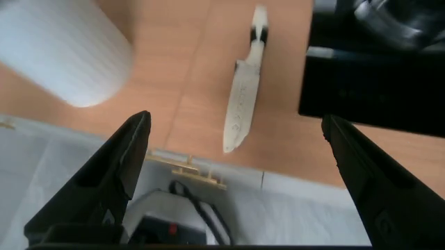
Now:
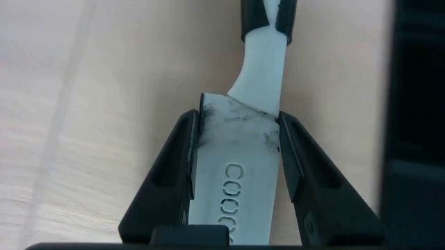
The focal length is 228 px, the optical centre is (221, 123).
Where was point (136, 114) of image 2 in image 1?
[209, 69]
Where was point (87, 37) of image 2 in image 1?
[191, 42]
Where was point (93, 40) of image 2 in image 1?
[193, 43]
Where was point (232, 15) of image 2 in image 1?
[249, 31]
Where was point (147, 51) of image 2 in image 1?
[214, 46]
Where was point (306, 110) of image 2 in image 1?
[279, 66]
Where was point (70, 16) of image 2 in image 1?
[184, 34]
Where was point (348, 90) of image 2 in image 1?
[298, 58]
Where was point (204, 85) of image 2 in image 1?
[237, 58]
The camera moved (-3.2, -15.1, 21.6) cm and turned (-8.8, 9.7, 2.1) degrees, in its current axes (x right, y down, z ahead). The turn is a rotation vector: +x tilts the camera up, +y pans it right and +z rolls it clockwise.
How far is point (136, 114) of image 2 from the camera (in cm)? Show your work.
Match in image 1: (209, 69)
Lens distortion: small
Corrected for the turn = (209, 69) rotated by (8.8, -9.7, -2.1) degrees = (165, 30)
Shift in y = 30 - 114 = -84 px
Pixels from centre = 30 - 123 = -93 px
Depth = (focal length * move down - pixels from centre * move ahead) / shift = (228 * (-15.1) - (-93) * 21.6) / (-84) = (-3442.8 - (-2008.8)) / (-84) = -1434 / (-84) = 17.1 cm
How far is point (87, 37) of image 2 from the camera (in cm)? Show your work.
Match in image 1: (191, 42)
Lens distortion: small
Corrected for the turn = (191, 42) rotated by (8.8, -9.7, -2.1) degrees = (143, -2)
Shift in x = 143 - 87 = 56 px
Pixels from centre = 143 - 221 = -78 px
Depth = (focal length * move right - pixels from centre * move ahead) / shift = (228 * (-3.2) - (-78) * 21.6) / 56 = (-729.6 - (-1684.8)) / 56 = 955.2 / 56 = 17.1 cm
